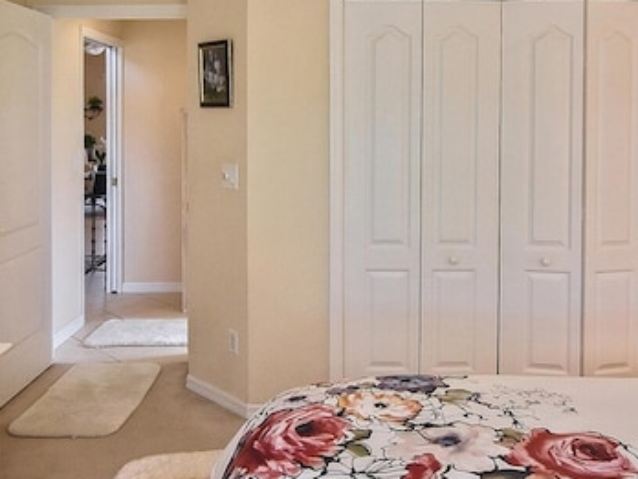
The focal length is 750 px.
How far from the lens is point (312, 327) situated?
3.80 metres

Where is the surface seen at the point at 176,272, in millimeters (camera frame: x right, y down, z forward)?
(-1335, 318, 7448)

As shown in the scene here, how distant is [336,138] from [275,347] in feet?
3.56

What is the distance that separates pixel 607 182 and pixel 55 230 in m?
3.67

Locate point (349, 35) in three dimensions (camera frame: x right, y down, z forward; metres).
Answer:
(0.15, -0.98, 3.65)

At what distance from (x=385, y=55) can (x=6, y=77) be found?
201cm

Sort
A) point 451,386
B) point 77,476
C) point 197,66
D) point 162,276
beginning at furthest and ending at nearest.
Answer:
point 162,276
point 197,66
point 77,476
point 451,386

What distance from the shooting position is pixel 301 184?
3763 millimetres

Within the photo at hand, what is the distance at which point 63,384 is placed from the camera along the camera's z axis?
4551 mm

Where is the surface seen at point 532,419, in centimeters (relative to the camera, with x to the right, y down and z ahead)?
(49, 41, 167)

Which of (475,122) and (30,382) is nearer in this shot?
(475,122)

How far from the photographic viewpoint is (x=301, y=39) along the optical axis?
3.72 metres

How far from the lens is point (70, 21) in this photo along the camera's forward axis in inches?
214

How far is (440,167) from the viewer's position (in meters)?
3.63

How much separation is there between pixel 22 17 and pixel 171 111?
3.03 m

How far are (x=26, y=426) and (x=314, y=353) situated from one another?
1.43 metres

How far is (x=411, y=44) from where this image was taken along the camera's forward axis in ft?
11.9

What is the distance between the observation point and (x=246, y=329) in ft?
12.7

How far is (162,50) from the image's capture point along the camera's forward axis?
7220 millimetres

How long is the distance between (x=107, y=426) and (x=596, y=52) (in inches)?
118

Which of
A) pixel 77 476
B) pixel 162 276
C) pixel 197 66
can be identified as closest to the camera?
pixel 77 476

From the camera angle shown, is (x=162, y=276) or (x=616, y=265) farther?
(x=162, y=276)
